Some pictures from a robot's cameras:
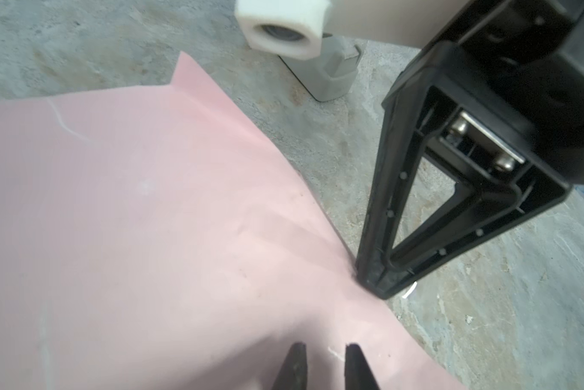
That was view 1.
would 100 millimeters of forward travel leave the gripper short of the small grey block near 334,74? yep
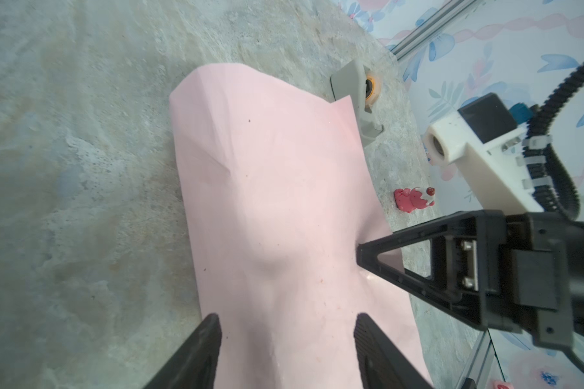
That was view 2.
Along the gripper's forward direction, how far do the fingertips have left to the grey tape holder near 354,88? The forward offset of the grey tape holder near 354,88 from the gripper's fingertips along the approach axis is 303 millimeters.
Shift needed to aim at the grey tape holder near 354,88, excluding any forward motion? Centering the claw on the grey tape holder near 354,88 means moving it 97 millimeters to the right and 78 millimeters up.
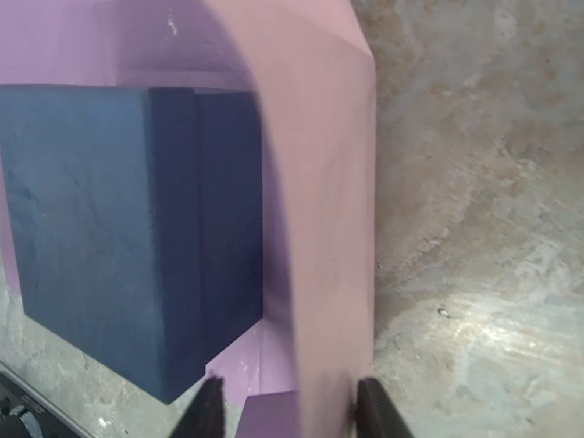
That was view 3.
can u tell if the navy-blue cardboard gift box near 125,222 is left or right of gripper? From the hand's current position, the navy-blue cardboard gift box near 125,222 is to the left.
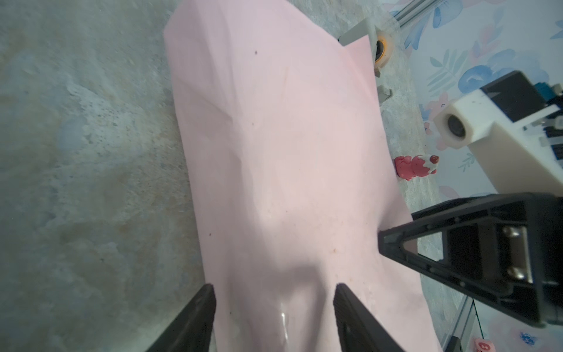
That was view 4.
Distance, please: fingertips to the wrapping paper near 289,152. Measured at the fingertips, my distance to the wrapping paper near 289,152 is 62 millimeters.
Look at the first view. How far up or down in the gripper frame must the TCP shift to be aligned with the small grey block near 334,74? Viewed through the wrist-mounted camera, the small grey block near 334,74 is displaced vertically from the gripper's boresight by 59 millimeters up.
